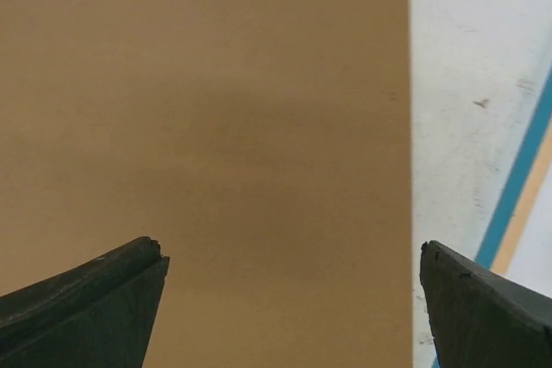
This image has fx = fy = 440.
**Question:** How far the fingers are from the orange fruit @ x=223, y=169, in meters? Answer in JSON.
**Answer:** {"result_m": null}

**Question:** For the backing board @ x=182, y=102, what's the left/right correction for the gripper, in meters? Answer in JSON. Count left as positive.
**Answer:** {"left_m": 0.076}

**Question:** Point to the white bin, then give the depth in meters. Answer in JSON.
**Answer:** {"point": null, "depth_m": null}

